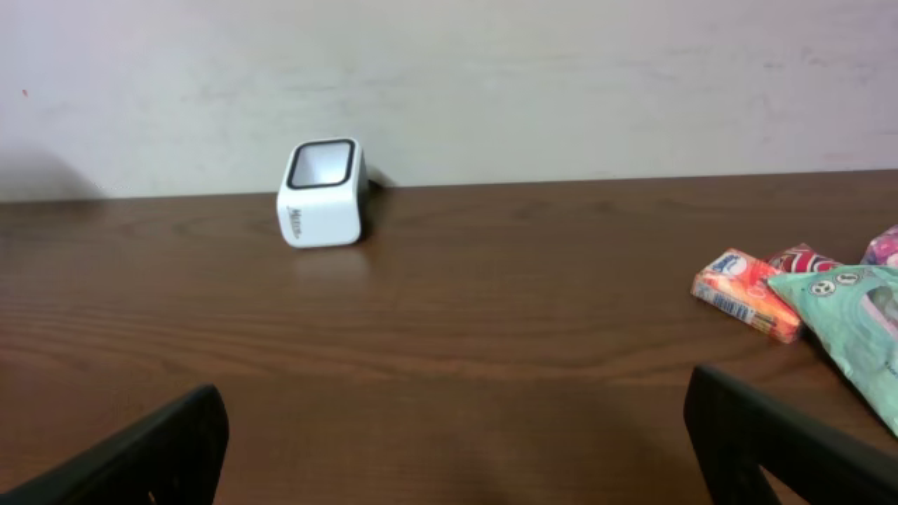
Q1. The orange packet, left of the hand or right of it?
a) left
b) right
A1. b)

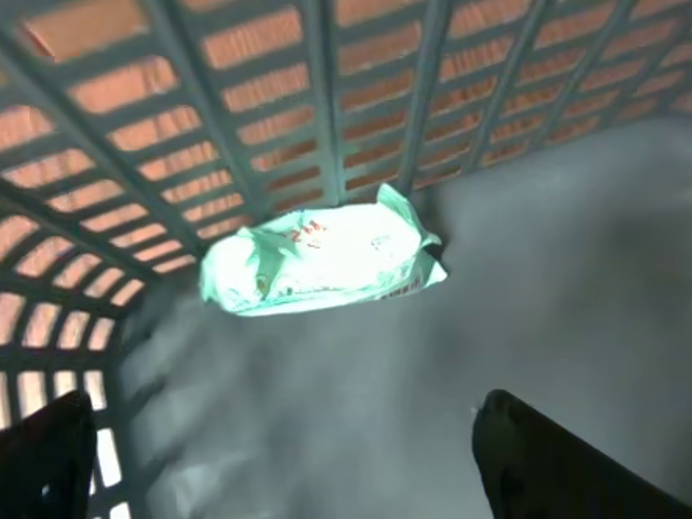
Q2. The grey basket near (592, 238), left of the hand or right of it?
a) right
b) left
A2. a)

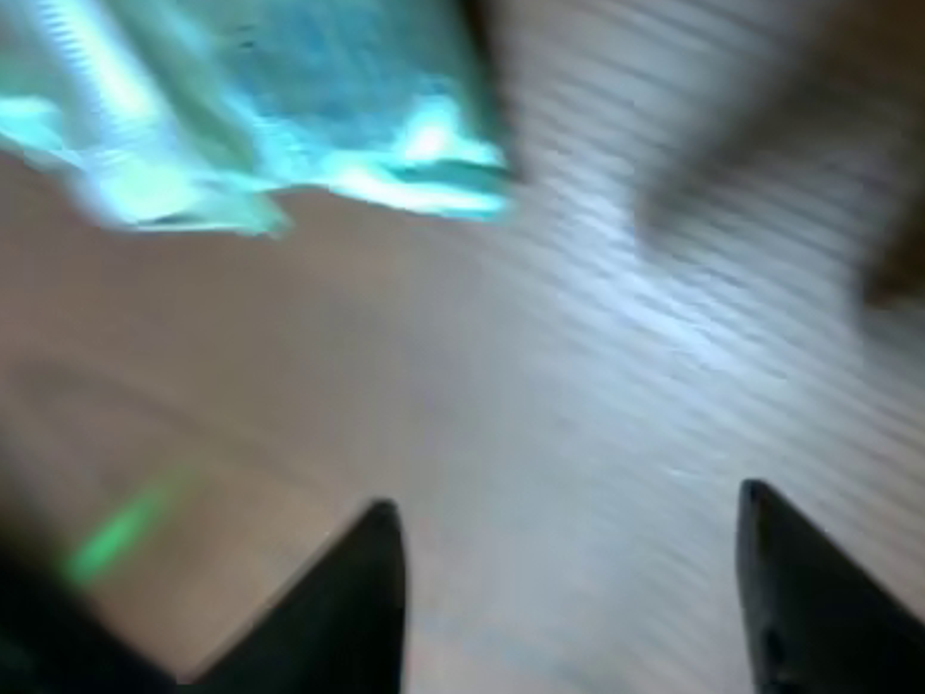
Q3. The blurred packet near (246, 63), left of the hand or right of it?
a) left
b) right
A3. a)

